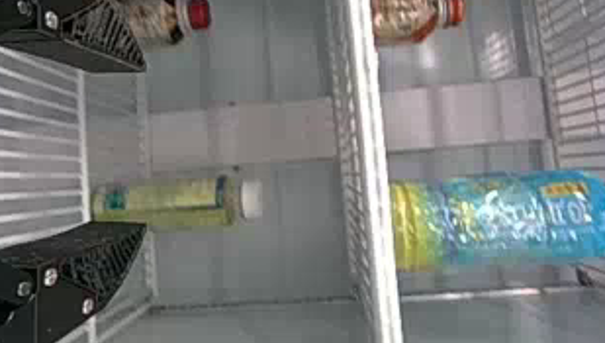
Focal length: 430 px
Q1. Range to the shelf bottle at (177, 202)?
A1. Depth: 43.3 cm.

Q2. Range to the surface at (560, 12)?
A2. Depth: 54.3 cm.

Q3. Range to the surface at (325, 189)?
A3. Depth: 60.4 cm.

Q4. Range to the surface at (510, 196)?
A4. Depth: 30.1 cm.

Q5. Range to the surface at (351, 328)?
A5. Depth: 47.0 cm.

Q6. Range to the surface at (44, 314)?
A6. Depth: 11.8 cm.

